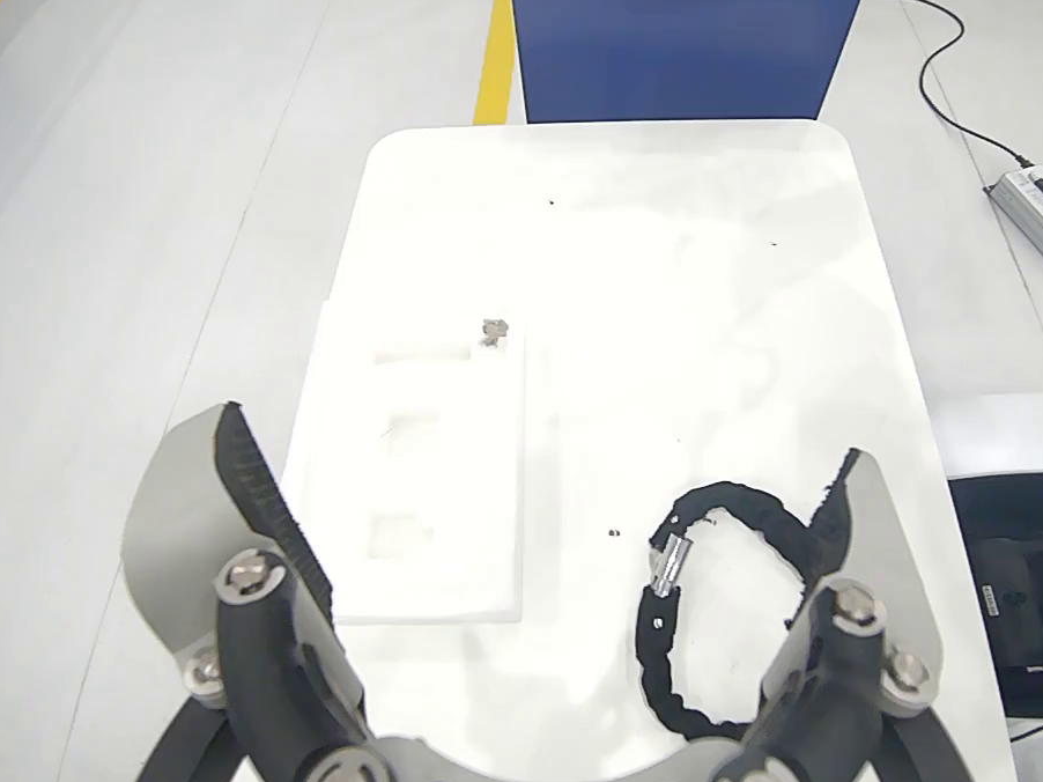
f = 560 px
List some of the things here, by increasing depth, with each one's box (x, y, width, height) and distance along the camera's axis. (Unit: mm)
1. small metal part: [650, 532, 43, 66], 425 mm
2. white foam tray: [283, 302, 243, 323], 474 mm

